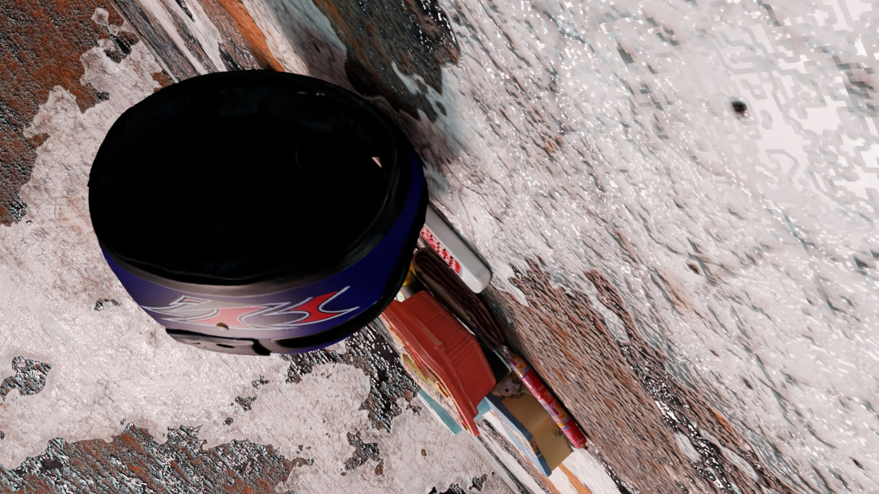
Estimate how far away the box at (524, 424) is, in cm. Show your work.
Endpoints: (493, 389), (564, 460)
Actual span ≈ 13.4 cm
Span in pixels = √((564 - 493)² + (460 - 389)²) = 100 px
Focal length ≈ 700 px
Depth = focal length · actual span / span in pixels = 700 · 13.4 / 100 = 93.8 cm
